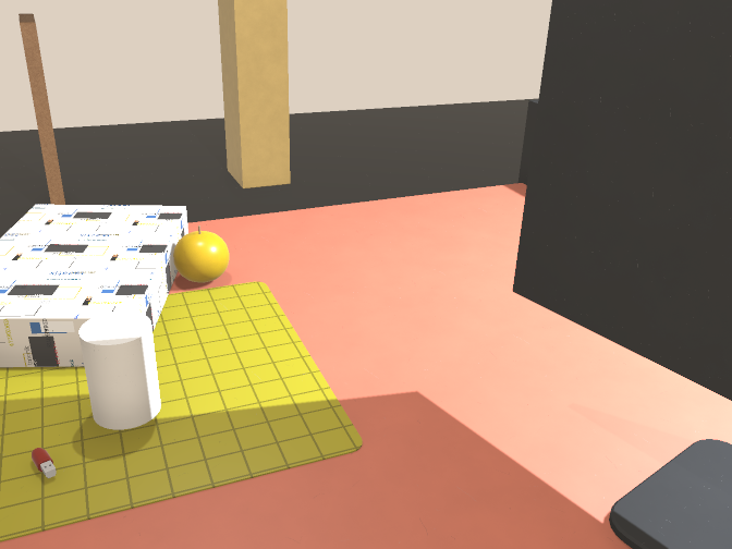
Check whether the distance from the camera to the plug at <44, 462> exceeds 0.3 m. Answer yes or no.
Yes
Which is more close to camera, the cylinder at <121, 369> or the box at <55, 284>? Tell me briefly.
the cylinder
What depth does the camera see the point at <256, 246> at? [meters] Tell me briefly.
Estimated at 0.986 m.
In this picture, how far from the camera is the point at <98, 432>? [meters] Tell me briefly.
Looks like 0.615 m.
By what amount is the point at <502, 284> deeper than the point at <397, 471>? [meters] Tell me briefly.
Around 0.320 m, I think.
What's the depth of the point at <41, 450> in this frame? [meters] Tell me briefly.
It's about 0.577 m away.
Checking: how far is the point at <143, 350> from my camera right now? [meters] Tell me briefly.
The depth is 0.602 m.
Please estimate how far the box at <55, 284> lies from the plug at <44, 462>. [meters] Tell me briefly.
About 0.232 m.
